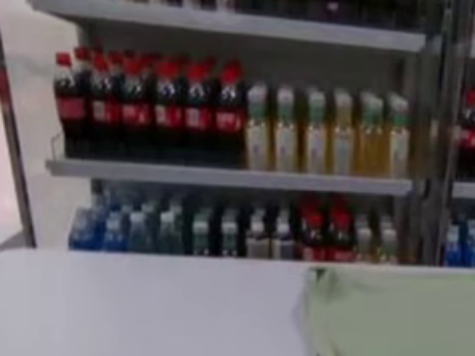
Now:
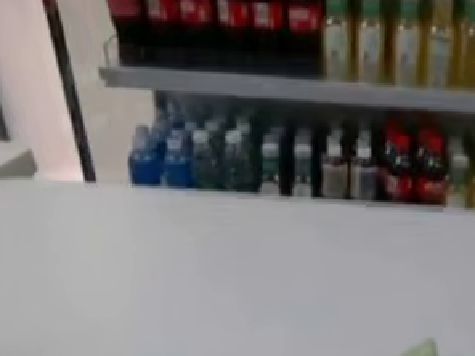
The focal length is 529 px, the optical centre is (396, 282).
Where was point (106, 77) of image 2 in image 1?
[52, 168]
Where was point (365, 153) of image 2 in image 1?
[284, 228]
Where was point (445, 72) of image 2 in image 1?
[348, 163]
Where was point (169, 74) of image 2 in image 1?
[110, 165]
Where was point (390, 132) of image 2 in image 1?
[305, 210]
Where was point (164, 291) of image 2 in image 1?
[147, 310]
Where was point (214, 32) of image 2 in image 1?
[151, 132]
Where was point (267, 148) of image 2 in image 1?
[197, 226]
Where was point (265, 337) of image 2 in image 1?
[213, 331]
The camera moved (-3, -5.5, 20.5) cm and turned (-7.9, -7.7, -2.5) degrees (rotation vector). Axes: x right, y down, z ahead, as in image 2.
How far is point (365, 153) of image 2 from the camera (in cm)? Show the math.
Match in image 1: (284, 228)
Lens distortion: small
With the camera's turn undone = (284, 228) rotated by (7.9, 7.7, 2.5) degrees = (359, 151)
Shift in x = 359 - 365 = -6 px, too small to triangulate
Depth ≈ 121.6 cm
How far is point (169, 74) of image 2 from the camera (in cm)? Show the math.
Match in image 1: (110, 165)
Lens distortion: small
With the camera's turn undone = (110, 165) rotated by (7.9, 7.7, 2.5) degrees = (193, 84)
Shift in x = 193 - 169 = 24 px
Pixels from centre = 193 - 396 = -203 px
Depth = (focal length × move right - pixels from centre × move ahead) / shift = (529 × (-3) - (-203) × 20.5) / 24 = (-1587 - (-4161.5)) / 24 = 2574.5 / 24 = 107.3 cm
